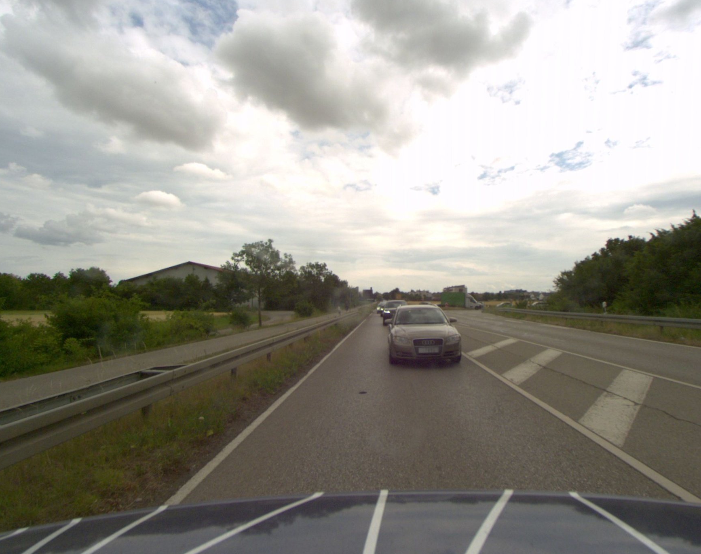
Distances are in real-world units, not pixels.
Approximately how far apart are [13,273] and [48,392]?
92714 mm

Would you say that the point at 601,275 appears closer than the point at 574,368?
No

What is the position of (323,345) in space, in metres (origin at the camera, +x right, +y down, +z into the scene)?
(-0.89, 2.43, 12.97)

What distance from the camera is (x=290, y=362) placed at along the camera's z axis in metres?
9.12

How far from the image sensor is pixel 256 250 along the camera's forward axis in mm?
29530

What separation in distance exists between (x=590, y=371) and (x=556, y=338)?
702 centimetres

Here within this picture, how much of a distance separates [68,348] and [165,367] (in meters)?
4.63

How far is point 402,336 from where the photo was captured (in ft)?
28.3

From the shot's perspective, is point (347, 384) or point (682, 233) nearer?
point (347, 384)

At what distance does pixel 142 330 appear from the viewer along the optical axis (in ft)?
48.1

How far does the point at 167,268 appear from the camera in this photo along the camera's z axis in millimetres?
80326

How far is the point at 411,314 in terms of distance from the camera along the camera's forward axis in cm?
1011

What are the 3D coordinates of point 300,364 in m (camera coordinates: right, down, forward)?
(-1.14, 2.06, 8.65)

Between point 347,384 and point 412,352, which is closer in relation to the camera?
point 347,384

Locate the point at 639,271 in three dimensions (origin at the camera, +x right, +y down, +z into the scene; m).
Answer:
(18.36, -0.38, 21.70)

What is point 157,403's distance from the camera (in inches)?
169

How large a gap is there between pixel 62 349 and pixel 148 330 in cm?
383

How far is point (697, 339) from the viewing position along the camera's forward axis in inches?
409

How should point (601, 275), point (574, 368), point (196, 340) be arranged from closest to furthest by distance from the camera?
1. point (574, 368)
2. point (196, 340)
3. point (601, 275)

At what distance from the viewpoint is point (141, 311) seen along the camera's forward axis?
14758mm

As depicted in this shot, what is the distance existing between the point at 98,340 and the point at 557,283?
35.0 meters

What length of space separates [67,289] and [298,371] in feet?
254

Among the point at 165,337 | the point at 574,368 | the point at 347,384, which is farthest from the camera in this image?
the point at 165,337
